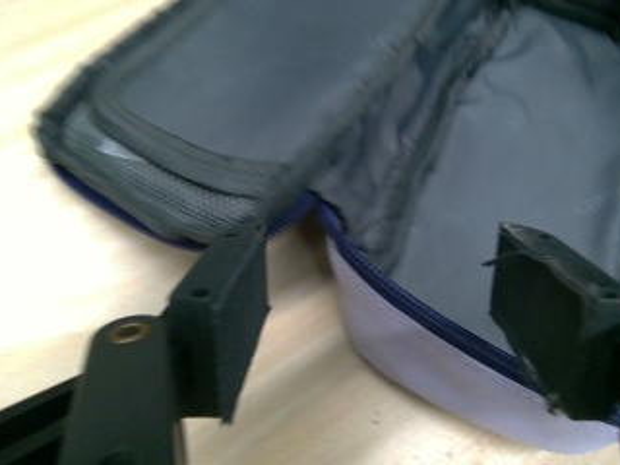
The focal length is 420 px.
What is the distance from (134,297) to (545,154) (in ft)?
0.596

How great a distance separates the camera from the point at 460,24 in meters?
0.209

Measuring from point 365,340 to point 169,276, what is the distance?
68 mm

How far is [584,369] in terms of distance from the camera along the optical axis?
6.7 cm

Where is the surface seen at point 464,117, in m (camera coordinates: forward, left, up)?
(0.188, -0.071, 0.053)

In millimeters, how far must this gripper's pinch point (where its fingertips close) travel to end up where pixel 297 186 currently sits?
41

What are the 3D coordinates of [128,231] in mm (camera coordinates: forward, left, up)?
(149, 62, 0)

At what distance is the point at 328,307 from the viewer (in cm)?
14.7

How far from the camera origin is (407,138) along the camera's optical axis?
17.6cm

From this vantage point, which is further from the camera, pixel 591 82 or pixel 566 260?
pixel 591 82

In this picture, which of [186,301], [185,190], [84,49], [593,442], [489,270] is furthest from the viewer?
[84,49]

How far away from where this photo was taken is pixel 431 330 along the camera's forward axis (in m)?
0.099

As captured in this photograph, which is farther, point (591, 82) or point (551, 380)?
point (591, 82)

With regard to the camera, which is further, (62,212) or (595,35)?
(595,35)

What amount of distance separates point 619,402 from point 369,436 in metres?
0.081

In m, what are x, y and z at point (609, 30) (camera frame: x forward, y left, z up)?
(0.224, -0.171, 0.116)

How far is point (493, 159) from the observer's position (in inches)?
7.11

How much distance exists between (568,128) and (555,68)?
3.9 centimetres

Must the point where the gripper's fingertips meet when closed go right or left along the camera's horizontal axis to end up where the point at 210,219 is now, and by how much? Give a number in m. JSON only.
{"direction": "left", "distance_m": 0.049}

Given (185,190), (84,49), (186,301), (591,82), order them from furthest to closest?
(591,82), (84,49), (185,190), (186,301)

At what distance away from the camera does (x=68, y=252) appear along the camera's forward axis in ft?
0.472

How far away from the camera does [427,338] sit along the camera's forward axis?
102 millimetres

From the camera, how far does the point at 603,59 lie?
0.219 metres

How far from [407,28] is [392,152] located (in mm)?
48

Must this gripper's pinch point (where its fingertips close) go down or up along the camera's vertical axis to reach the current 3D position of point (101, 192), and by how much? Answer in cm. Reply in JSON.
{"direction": "up", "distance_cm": 2.1}

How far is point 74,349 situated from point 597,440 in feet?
0.490

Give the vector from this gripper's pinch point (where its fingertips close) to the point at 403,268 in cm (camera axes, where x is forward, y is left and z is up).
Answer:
(4.3, -1.6, -0.6)
